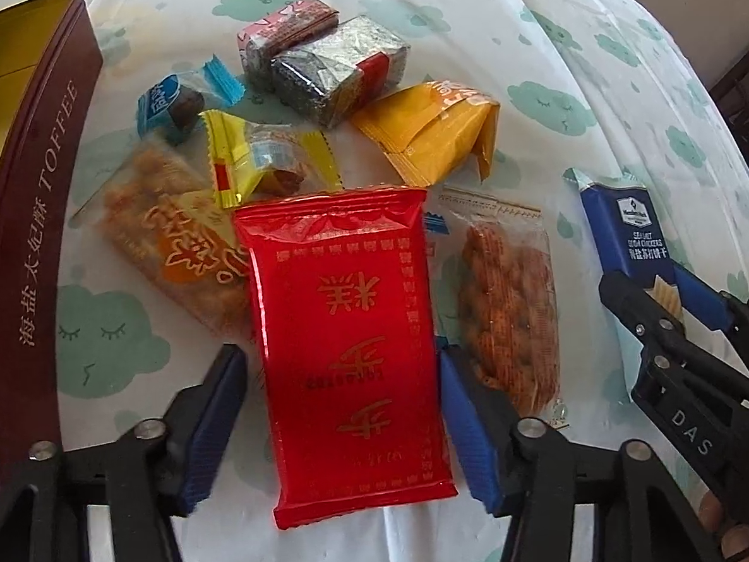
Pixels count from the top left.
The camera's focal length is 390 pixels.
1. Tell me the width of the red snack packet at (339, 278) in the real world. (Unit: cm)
~5.0 centimeters
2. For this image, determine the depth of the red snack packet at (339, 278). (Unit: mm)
~113 millimeters
